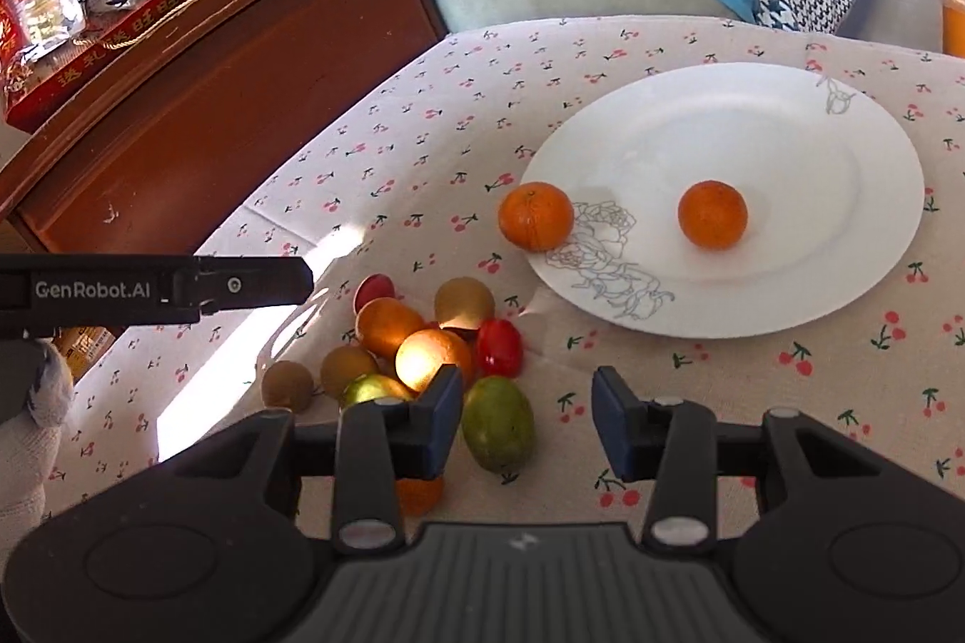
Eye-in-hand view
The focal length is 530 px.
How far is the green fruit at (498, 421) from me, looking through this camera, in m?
0.18
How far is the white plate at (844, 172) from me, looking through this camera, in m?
0.22
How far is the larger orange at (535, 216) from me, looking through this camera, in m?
0.23
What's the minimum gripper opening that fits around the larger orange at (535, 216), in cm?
3
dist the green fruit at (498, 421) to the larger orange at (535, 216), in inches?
4
